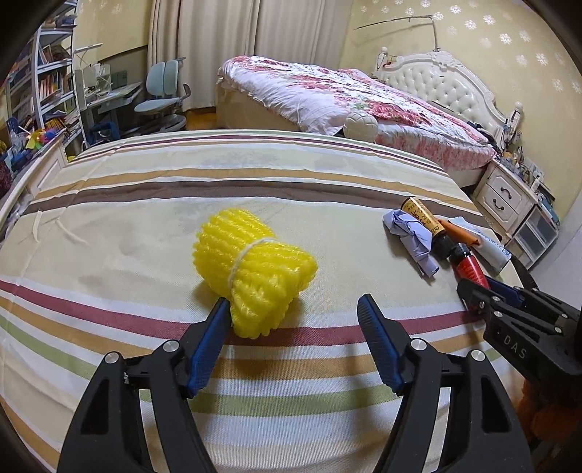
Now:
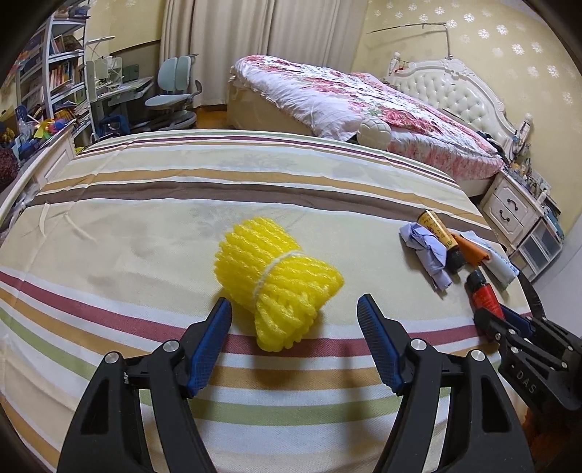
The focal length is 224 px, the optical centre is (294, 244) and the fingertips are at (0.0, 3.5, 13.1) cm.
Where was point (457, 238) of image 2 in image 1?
[444, 223]
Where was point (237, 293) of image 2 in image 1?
[215, 283]
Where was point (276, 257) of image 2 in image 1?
[249, 243]
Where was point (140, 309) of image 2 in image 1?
[128, 305]
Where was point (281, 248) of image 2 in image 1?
[255, 235]
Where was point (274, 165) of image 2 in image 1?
[257, 160]
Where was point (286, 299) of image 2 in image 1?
[257, 283]
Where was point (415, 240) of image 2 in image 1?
[399, 227]
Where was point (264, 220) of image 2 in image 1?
[239, 211]
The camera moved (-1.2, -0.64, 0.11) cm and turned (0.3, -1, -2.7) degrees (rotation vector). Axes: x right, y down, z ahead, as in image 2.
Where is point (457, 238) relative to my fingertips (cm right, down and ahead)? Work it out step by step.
Same point in image 1: (444, 223)
Lens distortion: too large to triangulate
Depth ≈ 18.6 cm
Right of the camera ≈ 16.9 cm
Down from the camera ≈ -0.6 cm
From the fingertips = (right, down, depth) − fingertips = (16.9, -0.6, 18.6) − (0.0, 3.5, 13.1) = (16.9, -4.1, 5.5) cm
Between the fingers? no
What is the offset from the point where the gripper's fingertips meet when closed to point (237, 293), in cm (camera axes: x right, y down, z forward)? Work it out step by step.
Same point in image 1: (215, 283)
Lens distortion: too large to triangulate
Depth ≈ 11.6 cm
Right of the camera ≈ -3.0 cm
Down from the camera ≈ 2.7 cm
From the fingertips = (right, down, depth) − fingertips = (-3.0, 2.7, 11.6) − (0.0, 3.5, 13.1) = (-3.0, -0.8, -1.5) cm
Between the fingers? maybe
